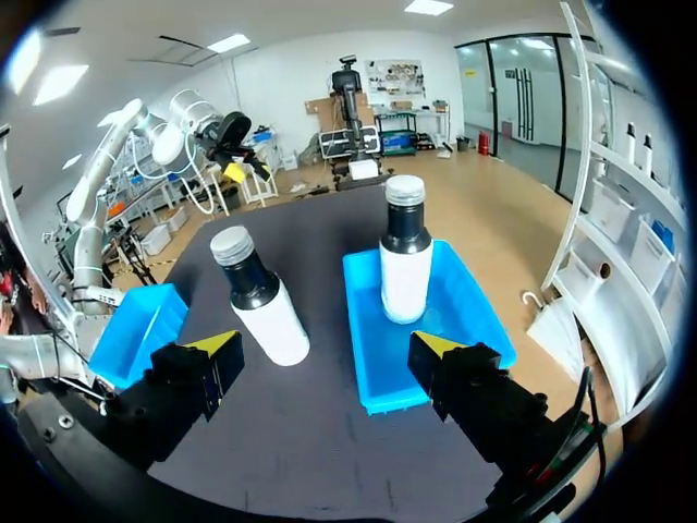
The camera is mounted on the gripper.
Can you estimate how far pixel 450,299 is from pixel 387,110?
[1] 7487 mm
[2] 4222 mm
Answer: [2]
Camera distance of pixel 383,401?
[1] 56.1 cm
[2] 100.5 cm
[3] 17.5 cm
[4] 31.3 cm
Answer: [3]
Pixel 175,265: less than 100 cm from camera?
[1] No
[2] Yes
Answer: [2]
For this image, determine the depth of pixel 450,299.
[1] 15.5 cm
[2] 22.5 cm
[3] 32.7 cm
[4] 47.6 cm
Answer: [3]
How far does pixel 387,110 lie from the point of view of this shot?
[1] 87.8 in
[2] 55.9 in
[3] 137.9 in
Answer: [3]
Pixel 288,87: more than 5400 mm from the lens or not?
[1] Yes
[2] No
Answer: [2]
